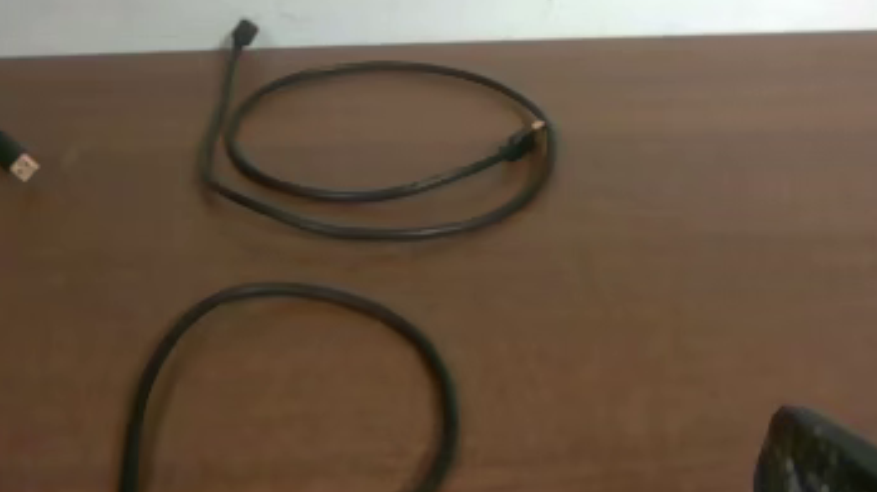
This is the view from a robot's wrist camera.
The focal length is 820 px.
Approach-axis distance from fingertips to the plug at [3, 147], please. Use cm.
34.8 centimetres

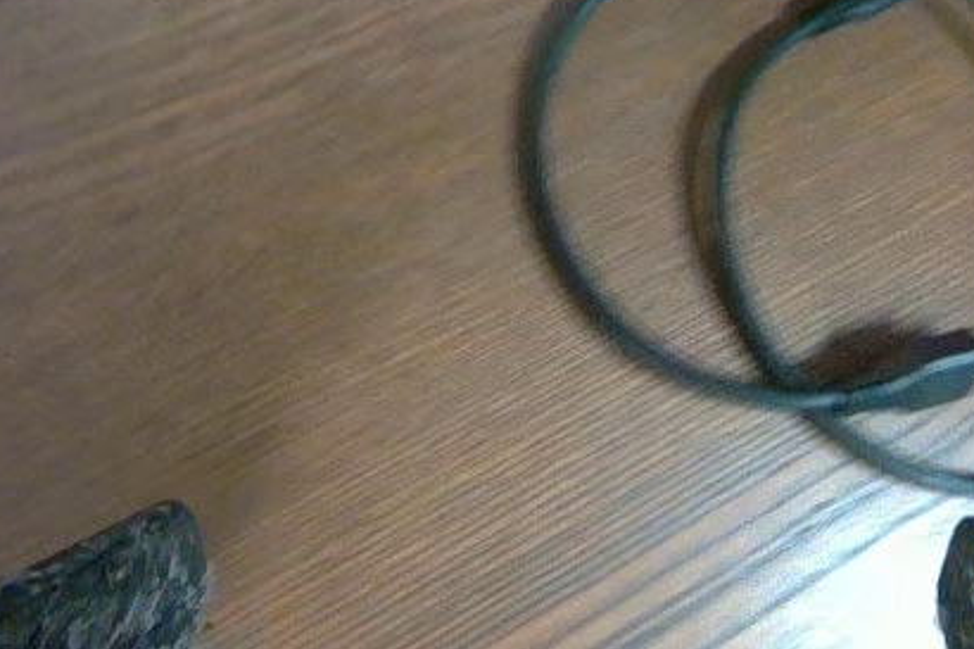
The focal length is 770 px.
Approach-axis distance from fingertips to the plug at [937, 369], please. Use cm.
9.3 centimetres

